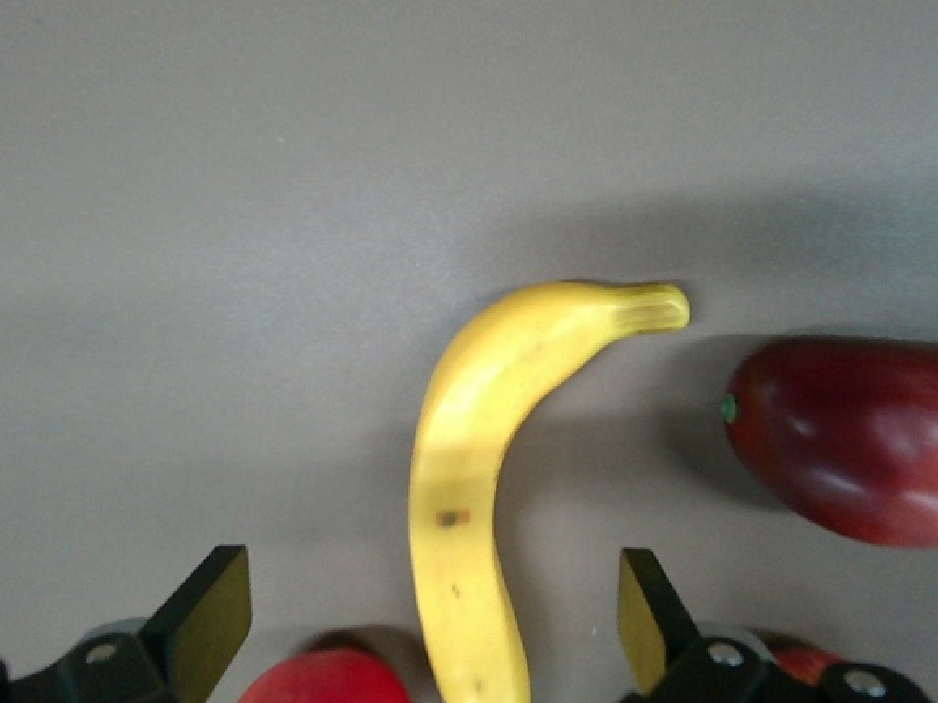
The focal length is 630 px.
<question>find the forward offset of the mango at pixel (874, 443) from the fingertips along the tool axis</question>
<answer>0.015 metres or so.</answer>
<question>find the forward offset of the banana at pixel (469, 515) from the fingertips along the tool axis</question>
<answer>0.056 metres or so.</answer>
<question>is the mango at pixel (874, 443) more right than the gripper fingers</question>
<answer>yes</answer>
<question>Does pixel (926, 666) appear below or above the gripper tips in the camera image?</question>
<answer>Pixel (926, 666) appears below the gripper tips in the camera image.</answer>
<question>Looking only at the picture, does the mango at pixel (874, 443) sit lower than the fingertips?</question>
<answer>No.</answer>
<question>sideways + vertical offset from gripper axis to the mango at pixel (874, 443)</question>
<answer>The gripper should go 0.123 metres right and 0.033 metres up.</answer>
